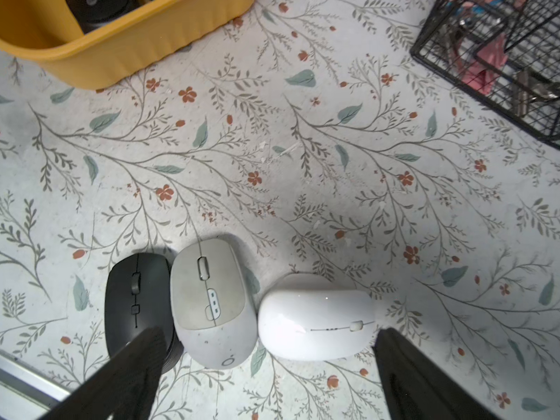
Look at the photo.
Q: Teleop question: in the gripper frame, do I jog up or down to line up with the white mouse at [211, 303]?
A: Down.
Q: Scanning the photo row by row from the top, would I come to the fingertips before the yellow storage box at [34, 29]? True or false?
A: False.
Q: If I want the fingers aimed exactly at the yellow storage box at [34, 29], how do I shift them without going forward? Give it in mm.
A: 233 mm left, then 129 mm up.
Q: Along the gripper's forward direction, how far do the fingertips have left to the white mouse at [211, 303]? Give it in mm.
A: 77 mm.
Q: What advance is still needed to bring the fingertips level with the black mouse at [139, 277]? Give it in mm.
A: 94 mm.
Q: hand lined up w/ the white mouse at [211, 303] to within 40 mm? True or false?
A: False.
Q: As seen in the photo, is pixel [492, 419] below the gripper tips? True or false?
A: True.
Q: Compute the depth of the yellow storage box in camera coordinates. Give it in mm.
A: 226 mm.
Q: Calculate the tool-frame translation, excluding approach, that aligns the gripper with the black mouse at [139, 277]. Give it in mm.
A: 118 mm left, then 56 mm down.
